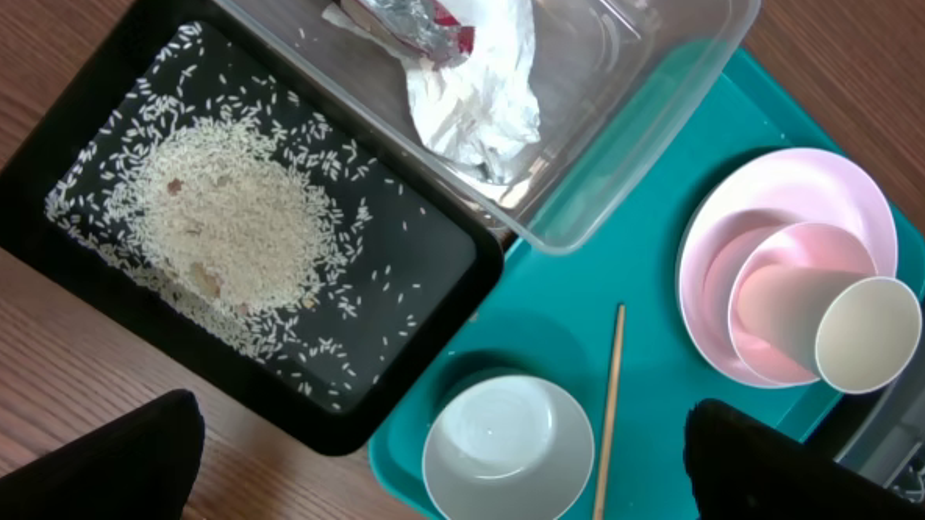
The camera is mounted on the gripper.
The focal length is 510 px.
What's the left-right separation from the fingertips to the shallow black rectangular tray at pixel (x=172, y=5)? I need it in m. 0.172 meters left
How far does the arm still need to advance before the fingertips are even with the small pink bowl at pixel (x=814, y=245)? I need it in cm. roughly 25.4 centimeters
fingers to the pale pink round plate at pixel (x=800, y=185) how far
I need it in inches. roughly 16.0 inches
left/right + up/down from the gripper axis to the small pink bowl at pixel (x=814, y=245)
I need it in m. 0.266 meters right and 0.091 meters down
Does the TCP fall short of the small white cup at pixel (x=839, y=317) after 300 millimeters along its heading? no
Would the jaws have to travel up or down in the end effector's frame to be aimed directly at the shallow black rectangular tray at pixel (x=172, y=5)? up
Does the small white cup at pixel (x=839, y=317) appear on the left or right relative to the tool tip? right
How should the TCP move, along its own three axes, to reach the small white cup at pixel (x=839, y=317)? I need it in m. 0.246 meters right, 0.109 meters down and 0.191 meters forward
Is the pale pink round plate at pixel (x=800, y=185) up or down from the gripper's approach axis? down
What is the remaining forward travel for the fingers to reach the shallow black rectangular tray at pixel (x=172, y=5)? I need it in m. roughly 0.277 meters
